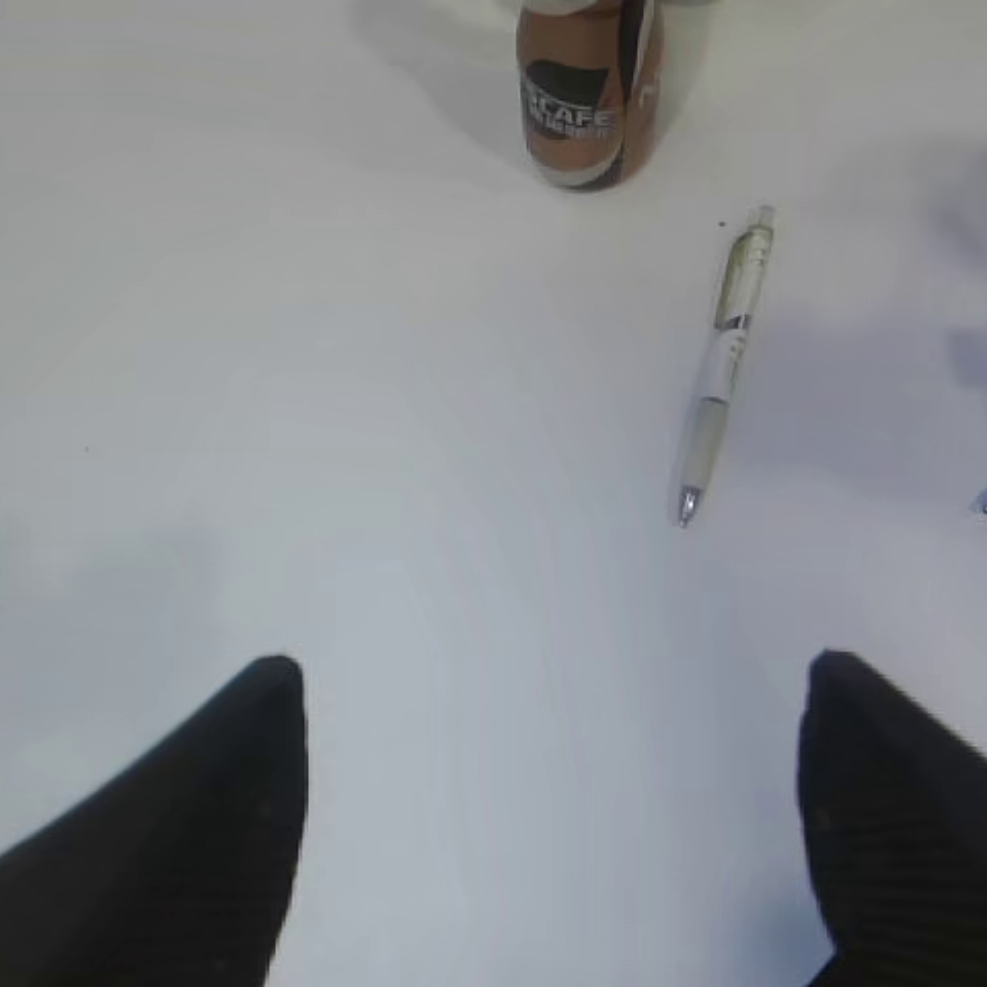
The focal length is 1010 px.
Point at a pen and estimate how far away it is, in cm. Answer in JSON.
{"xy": [749, 256], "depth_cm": 43.4}
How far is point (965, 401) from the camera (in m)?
0.422
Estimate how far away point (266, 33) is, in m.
0.482
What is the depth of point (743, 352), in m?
0.430
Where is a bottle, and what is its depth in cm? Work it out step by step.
Pixel: (589, 52)
Opposite edges: (523, 95), (656, 95)
Apparent span = 656 - 523 = 133 px
True span ~ 5.3 cm
Distance from the camera = focal length * true span / apparent span = 1010 * 5.3 / 133 = 40.2 cm
